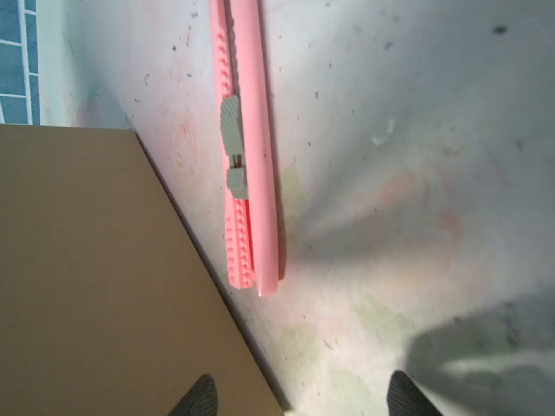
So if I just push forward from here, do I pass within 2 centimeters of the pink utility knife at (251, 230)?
Nope

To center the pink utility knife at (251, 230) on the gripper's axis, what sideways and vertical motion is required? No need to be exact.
0.02 meters to the left and 0.04 meters up

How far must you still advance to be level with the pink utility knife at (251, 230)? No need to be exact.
0.05 meters

